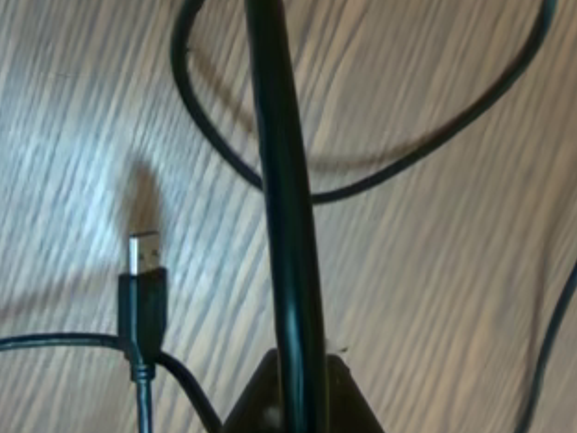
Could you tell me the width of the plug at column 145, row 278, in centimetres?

Edge to edge, the plug at column 145, row 278 spans 1.8 centimetres.

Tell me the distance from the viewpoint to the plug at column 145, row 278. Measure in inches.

From where the picture was taken, the plug at column 145, row 278 is about 9.1 inches away.

